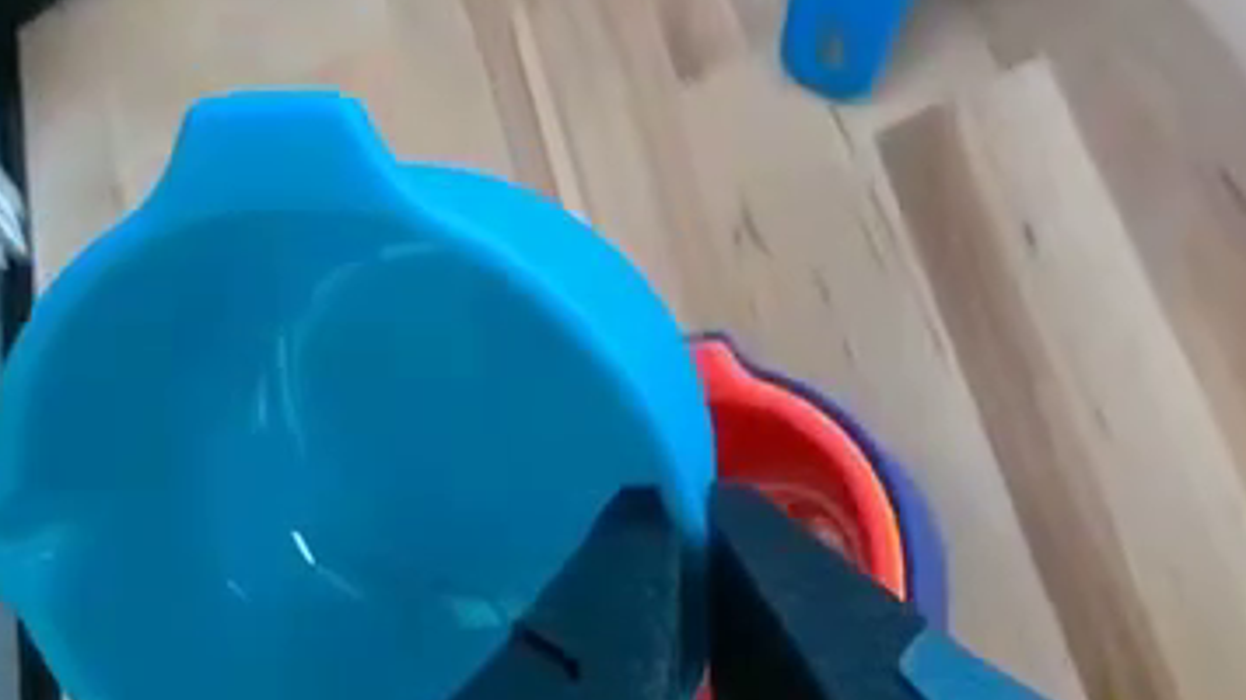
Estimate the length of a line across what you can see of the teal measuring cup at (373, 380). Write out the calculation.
Physical size ≈ 7.1 cm
Opposite edges: (37, 643), (578, 222)
Size in pixels = √((578 − 37)² + (643 − 222)²) = 686 px
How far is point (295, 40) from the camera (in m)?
0.402
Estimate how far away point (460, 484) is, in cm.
13.2
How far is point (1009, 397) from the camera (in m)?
0.258
